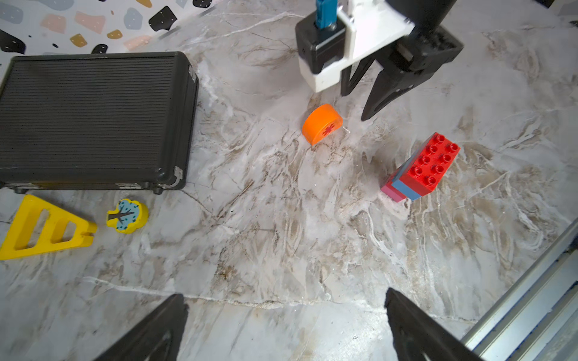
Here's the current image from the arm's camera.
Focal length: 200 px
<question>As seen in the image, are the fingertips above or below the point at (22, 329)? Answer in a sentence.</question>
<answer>In the image, the fingertips are above the point at (22, 329).</answer>
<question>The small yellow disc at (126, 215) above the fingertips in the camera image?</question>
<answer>Yes.</answer>
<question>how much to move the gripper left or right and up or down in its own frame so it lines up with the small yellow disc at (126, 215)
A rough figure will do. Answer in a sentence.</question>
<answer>Move 24cm left and 9cm down.</answer>
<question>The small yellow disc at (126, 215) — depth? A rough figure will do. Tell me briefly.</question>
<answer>Maybe 31cm.</answer>
